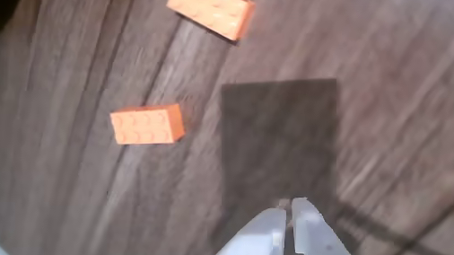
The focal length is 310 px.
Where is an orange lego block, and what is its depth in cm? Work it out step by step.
Pixel: (144, 125)
Opposite edges: (113, 128), (182, 123)
Span in pixels = sqrt((182 - 113)^2 + (128 - 123)^2) = 69 px
True span ≈ 3.7 cm
Depth = focal length * true span / span in pixels = 310 * 3.7 / 69 = 16.6 cm
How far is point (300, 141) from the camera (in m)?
0.141
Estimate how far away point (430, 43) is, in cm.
11.6
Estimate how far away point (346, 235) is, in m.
0.143
